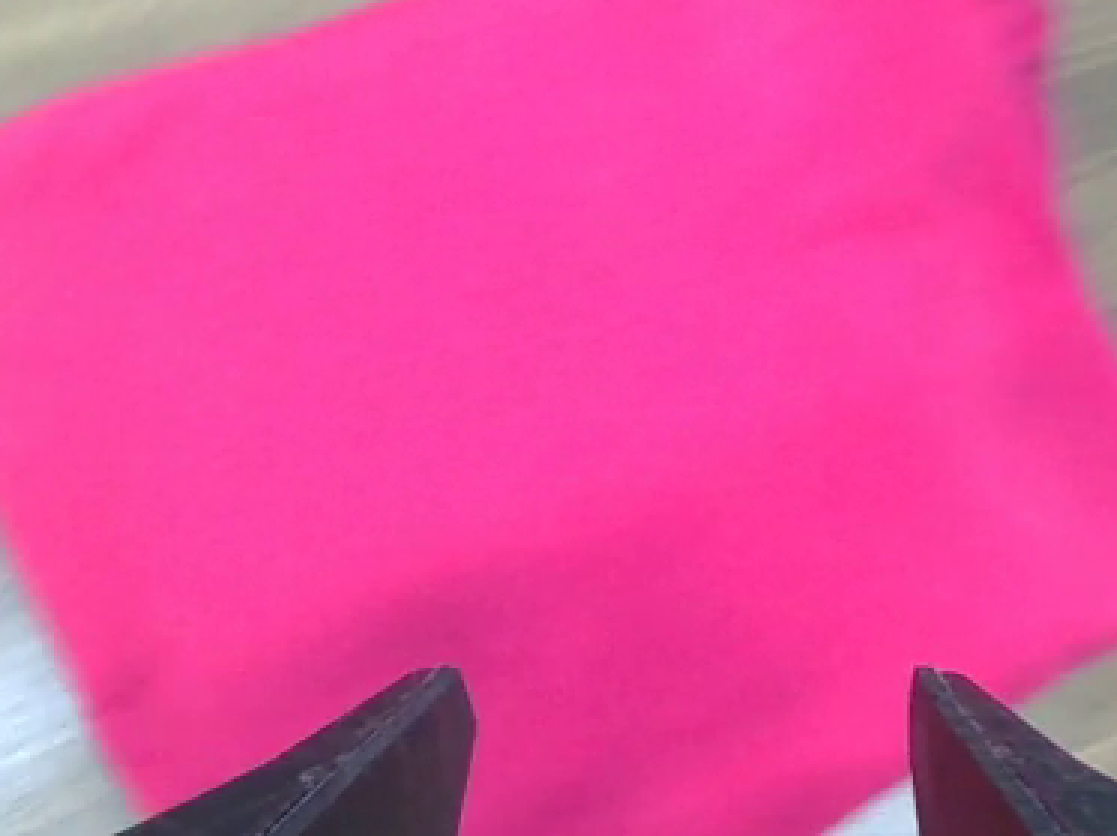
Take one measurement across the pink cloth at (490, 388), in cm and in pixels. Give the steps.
True span ≈ 27.5 cm
Opposite edges: (61, 643), (1038, 64)
Span in the image = sqrt((1038 - 61)^2 + (643 - 64)^2) = 1136 px
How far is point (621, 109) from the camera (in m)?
0.267
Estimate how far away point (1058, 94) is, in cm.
32.8
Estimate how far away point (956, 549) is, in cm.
27.2
